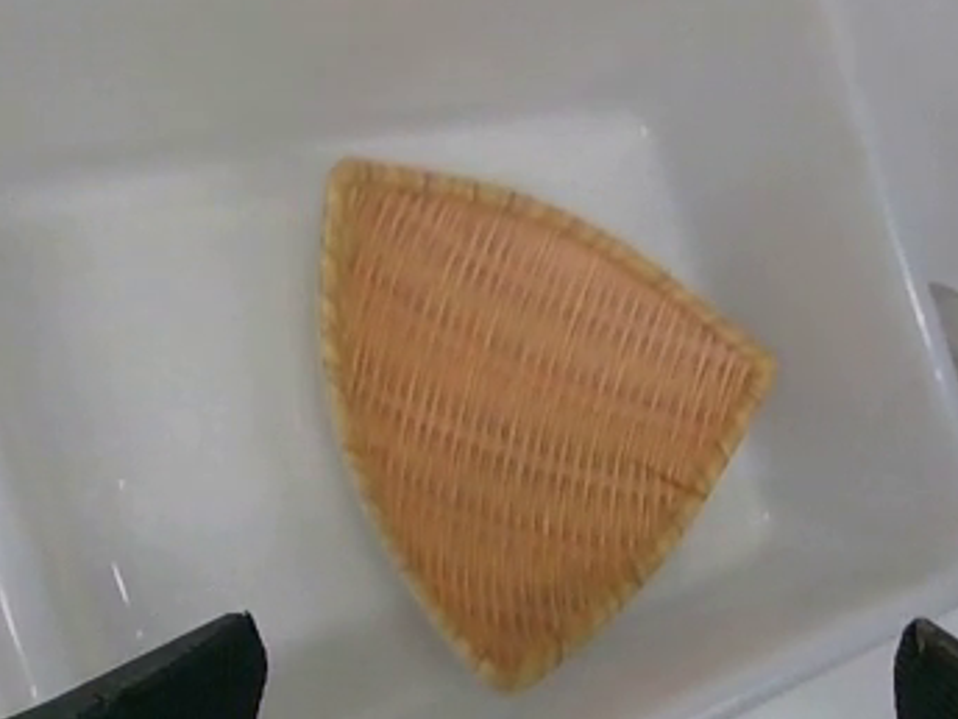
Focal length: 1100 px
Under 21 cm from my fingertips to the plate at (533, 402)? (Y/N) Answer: N
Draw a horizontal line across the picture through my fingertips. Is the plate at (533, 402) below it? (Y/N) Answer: N
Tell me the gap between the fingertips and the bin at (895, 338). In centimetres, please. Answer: 37.7 cm
